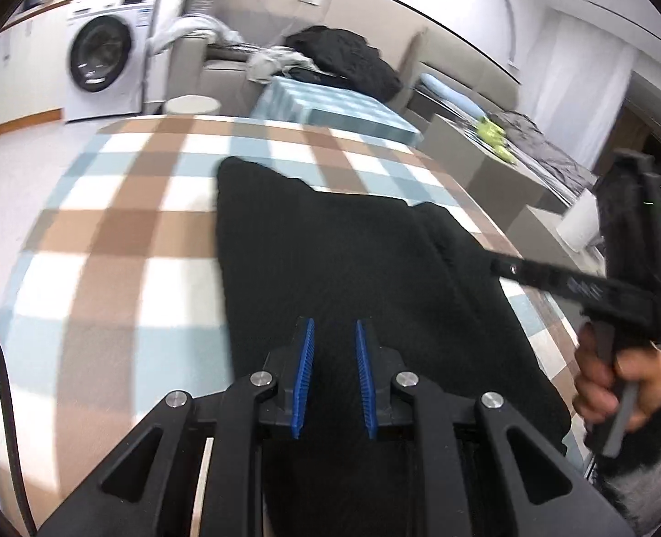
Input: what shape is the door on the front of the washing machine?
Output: the washing machine's door is round.
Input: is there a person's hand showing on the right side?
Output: yes, a hand is visible at the right edge, holding a dark device.
Input: What's the distance from my viewpoint to point (505, 47), in millimetres? Leave out the unit.
Output: 2387
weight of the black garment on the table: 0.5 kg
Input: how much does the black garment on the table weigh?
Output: the black garment weighs 0.5 kg.
Input: How distant is the round white stool seen at (193, 102) from the black garment seen at (343, 257), in millimetres? Leave out the unit.
Output: 1407
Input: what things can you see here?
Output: black garment, checked tablecloth, gripper, washing machine, stool, sofa, pile of clothes, curtain, a hand
